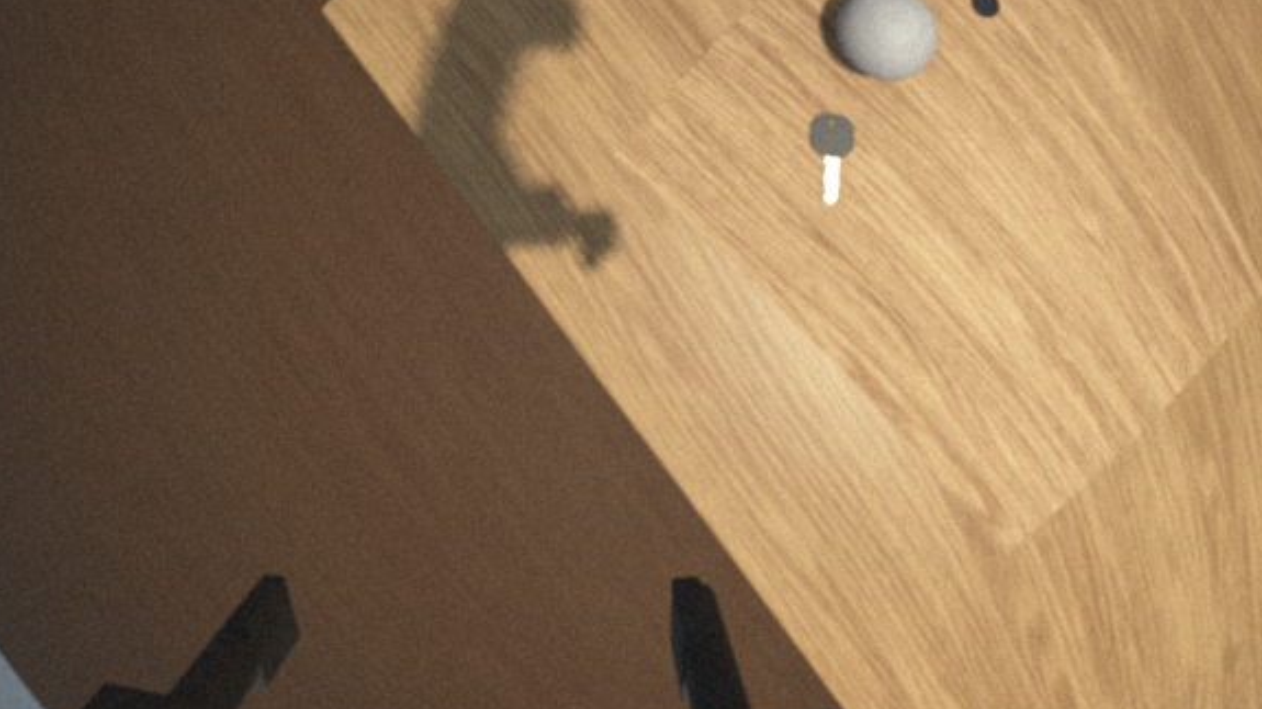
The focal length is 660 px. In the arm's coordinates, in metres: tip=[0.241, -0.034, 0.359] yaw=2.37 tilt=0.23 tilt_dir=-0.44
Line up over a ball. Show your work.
Ball: pixel (887, 31)
Where the gripper would land: (646, 324)
Error right in the image ≈ 0.135 m
Error up in the image ≈ 0.177 m
Image right, in the arm's axes = (cos(yaw), sin(yaw)) = (cos(2.37), sin(2.37)) = (-0.717, 0.697)
Image up, in the arm's axes = (-sin(yaw), cos(yaw)) = (-0.697, -0.717)
Move = error right × image right + error up × image up = 0.135 × (-0.717, 0.697) + 0.177 × (-0.697, -0.717) = (-0.220, -0.033) m
Goal = tip + move = (0.241, -0.034) + (-0.220, -0.033) = (0.021, -0.067) m
Length of the move = √((-0.220)² + (-0.033)²) = 0.222 m
Lined up before the move (within 0.02 m)? 0.222 ≥ 0.02, so no
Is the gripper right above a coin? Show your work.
Coin: pixel (986, 3)
Where the gripper would land: (646, 324)
Error right in the image ≈ 0.212 m
Error up in the image ≈ 0.217 m
Image right, in the arm's axes = (cos(yaw), sin(yaw)) = (cos(2.37), sin(2.37)) = (-0.717, 0.697)
Image up, in the arm's axes = (-sin(yaw), cos(yaw)) = (-0.697, -0.717)
Move = error right × image right + error up × image up = 0.212 × (-0.717, 0.697) + 0.217 × (-0.697, -0.717) = (-0.303, -0.008) m
Goal = tip + move = (0.241, -0.034) + (-0.303, -0.008) = (-0.062, -0.042) m
Length of the move = √((-0.303)² + (-0.008)²) = 0.303 m
Lined up (within 0.02 m)? 0.303 ≥ 0.02, so no
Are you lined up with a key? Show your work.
Key: pixel (832, 145)
Where the gripper would land: (646, 324)
Error right in the image ≈ 0.113 m
Error up in the image ≈ 0.116 m
Image right, in the arm's axes = (cos(yaw), sin(yaw)) = (cos(2.37), sin(2.37)) = (-0.717, 0.697)
Image up, in the arm's axes = (-sin(yaw), cos(yaw)) = (-0.697, -0.717)
Move = error right × image right + error up × image up = 0.113 × (-0.717, 0.697) + 0.116 × (-0.697, -0.717) = (-0.162, -0.004) m
Goal = tip + move = (0.241, -0.034) + (-0.162, -0.004) = (0.079, -0.038) m
Length of the move = √((-0.162)² + (-0.004)²) = 0.162 m
Lined up (within 0.02 m)? 0.162 ≥ 0.02, so no
